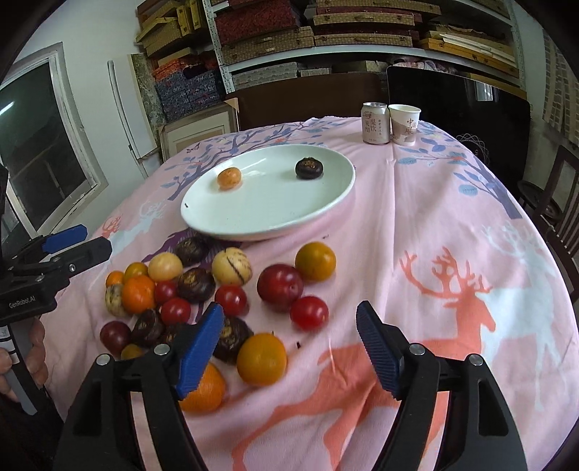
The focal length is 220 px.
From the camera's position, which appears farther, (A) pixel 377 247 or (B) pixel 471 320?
(A) pixel 377 247

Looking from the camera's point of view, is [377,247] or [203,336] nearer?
[203,336]

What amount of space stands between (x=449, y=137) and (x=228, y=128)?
1.186 m

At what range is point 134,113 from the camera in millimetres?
1055

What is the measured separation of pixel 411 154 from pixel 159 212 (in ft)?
1.674

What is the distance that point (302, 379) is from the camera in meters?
0.143

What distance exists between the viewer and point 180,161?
1.991 feet

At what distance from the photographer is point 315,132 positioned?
532 millimetres

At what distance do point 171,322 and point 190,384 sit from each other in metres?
0.138

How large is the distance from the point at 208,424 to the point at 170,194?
0.450 m

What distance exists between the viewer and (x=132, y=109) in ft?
3.369

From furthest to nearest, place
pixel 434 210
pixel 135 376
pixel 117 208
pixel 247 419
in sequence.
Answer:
pixel 117 208, pixel 434 210, pixel 247 419, pixel 135 376

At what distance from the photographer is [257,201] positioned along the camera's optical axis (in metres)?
0.319

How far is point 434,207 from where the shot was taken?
0.237 meters

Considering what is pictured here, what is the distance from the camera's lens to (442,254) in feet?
0.644

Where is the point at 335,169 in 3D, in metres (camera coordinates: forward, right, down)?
(0.325, 0.068, -0.120)

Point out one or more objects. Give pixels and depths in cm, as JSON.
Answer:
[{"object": "small red tomatoes", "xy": [309, 312], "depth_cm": 16.3}]

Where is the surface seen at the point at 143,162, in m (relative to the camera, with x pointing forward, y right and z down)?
(1.252, -1.058, -0.603)
